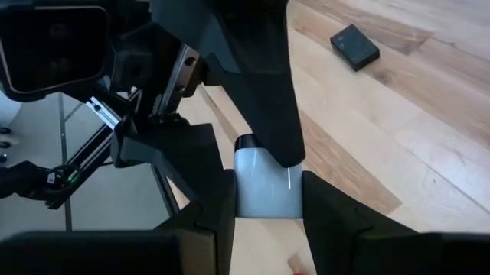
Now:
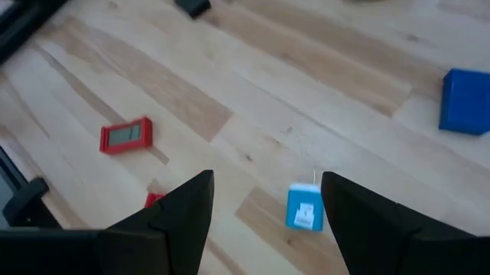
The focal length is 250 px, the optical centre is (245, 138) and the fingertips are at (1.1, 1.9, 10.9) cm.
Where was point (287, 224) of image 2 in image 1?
out of view
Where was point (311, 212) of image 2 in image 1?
out of view
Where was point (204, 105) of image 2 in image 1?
[361, 181]
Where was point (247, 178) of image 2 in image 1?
out of view
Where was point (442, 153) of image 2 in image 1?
out of view
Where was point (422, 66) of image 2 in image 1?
out of view
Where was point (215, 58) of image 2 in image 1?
[381, 123]
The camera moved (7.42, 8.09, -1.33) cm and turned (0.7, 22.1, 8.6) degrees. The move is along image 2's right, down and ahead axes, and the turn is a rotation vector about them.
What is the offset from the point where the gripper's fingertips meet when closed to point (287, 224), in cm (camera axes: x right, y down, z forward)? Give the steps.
In image 1: out of view, so can't triangulate
Estimated depth ≈ 21.6 cm
Right of the camera = (x − centre x) × depth ÷ focal length = (287 − 245) × 21.6 ÷ 250 = 3.6 cm
Down from the camera = (y − centre y) × depth ÷ focal length = (224 − 138) × 21.6 ÷ 250 = 7.4 cm
Offset = (right, down, depth) − fingertips = (3.6, 7.4, 21.6) − (1.1, 1.9, 10.9) = (2.5, 5.5, 10.7) cm
Between the fingers? no
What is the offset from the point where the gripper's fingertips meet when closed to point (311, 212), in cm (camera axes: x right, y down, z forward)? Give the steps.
In image 1: out of view, so can't triangulate
Estimated depth ≈ 21.2 cm
Right of the camera = (x − centre x) × depth ÷ focal length = (311 − 245) × 21.2 ÷ 250 = 5.6 cm
Down from the camera = (y − centre y) × depth ÷ focal length = (212 − 138) × 21.2 ÷ 250 = 6.3 cm
Offset = (right, down, depth) − fingertips = (5.6, 6.3, 21.2) − (1.1, 1.9, 10.9) = (4.5, 4.4, 10.3) cm
Between the fingers? no
